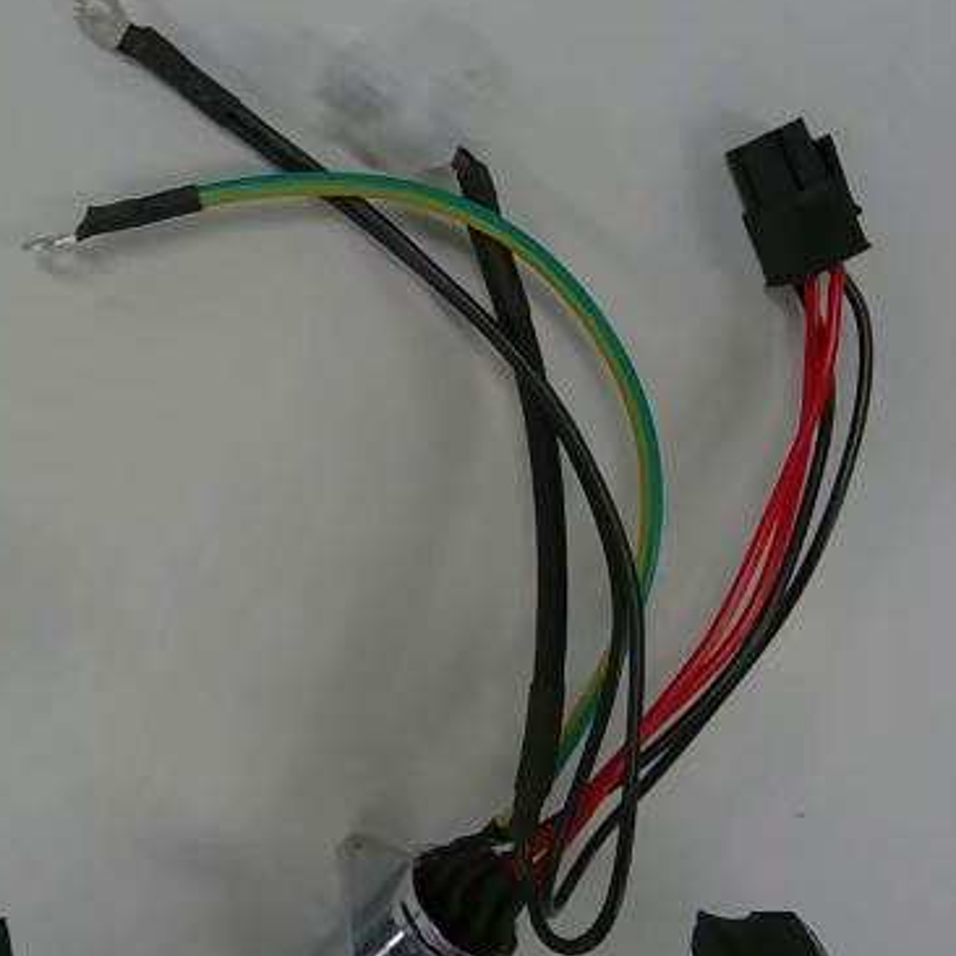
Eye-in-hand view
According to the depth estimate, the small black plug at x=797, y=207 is 0.171 m from the camera.
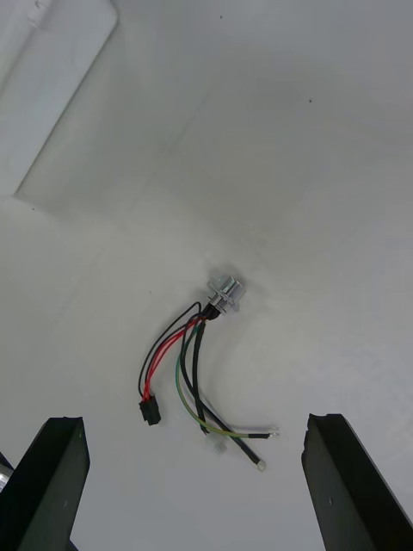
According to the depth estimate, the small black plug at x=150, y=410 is 0.323 m from the camera.
